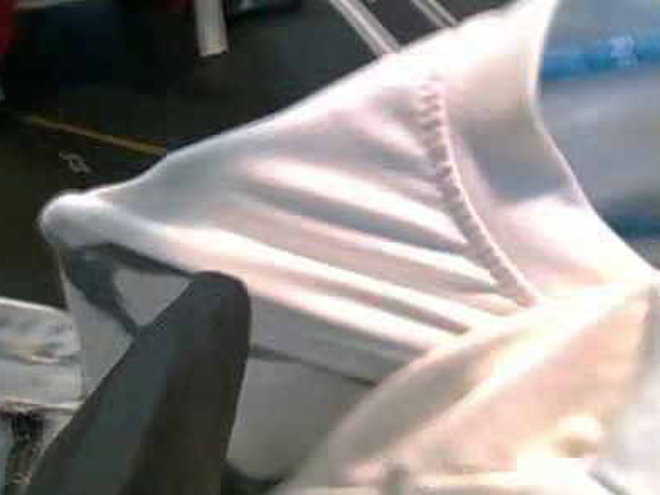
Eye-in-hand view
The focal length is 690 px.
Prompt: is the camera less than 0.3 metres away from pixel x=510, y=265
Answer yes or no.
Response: yes

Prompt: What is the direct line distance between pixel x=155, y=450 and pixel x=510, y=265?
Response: 85 millimetres

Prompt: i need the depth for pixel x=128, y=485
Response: 75 millimetres

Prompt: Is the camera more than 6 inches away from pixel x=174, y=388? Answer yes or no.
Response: no

